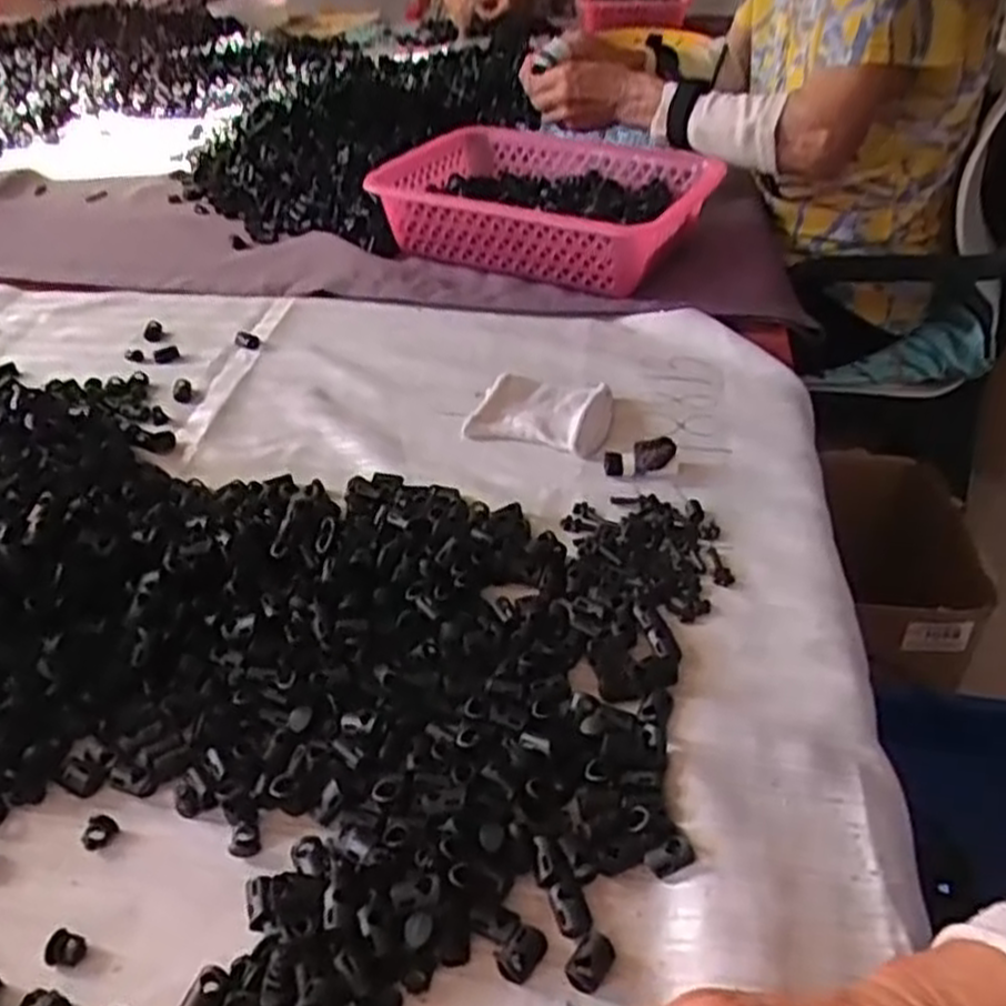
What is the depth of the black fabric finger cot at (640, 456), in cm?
54.4
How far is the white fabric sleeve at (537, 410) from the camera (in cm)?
58.7
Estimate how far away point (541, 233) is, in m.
0.667
